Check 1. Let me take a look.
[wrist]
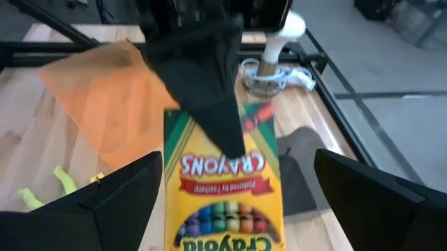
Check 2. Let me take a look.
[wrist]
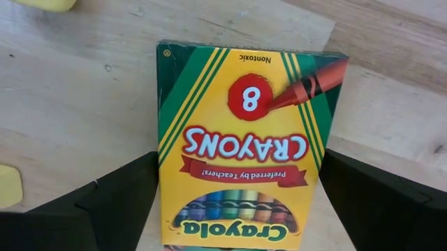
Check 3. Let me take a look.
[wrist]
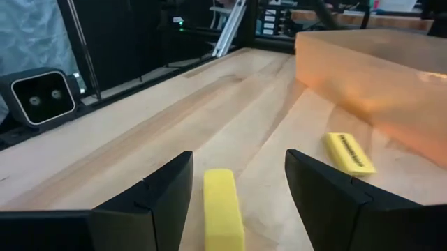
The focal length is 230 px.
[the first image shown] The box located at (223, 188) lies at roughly 0.4 feet from the camera.
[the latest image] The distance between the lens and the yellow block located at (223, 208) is 0.4 feet.
